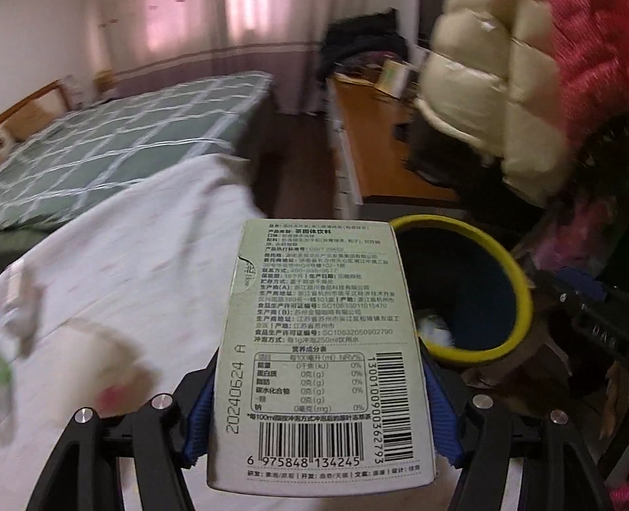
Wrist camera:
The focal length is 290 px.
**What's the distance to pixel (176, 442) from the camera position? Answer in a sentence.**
Its depth is about 6.0 cm.

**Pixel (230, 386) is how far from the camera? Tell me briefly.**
Approximately 8.6 cm.

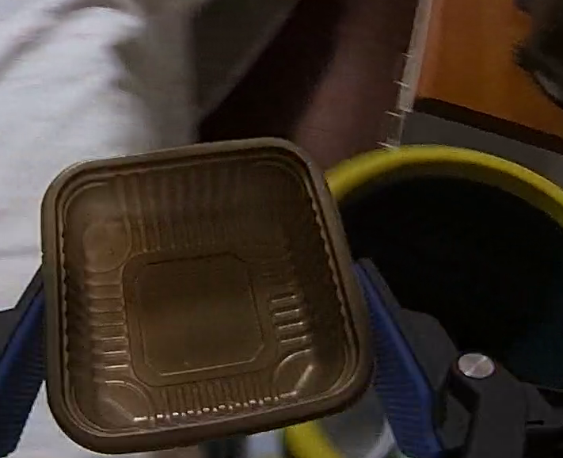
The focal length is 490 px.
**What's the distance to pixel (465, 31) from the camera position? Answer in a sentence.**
Its depth is about 67.1 cm.

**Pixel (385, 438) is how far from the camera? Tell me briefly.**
Approximately 32.8 cm.

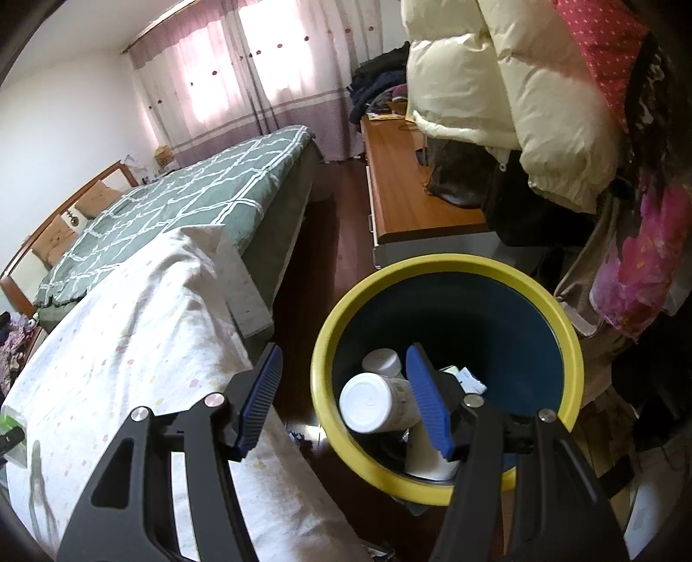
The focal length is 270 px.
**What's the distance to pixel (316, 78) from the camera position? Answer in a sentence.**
Its depth is about 204.6 cm.

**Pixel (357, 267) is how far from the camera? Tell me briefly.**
Approximately 142.2 cm.

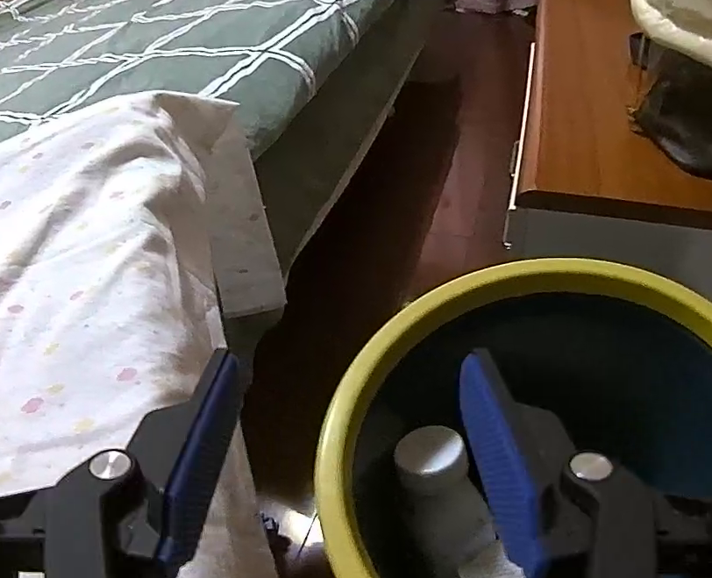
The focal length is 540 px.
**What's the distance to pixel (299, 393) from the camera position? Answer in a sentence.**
Its depth is about 111.5 cm.

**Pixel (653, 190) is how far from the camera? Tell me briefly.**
Approximately 51.1 cm.

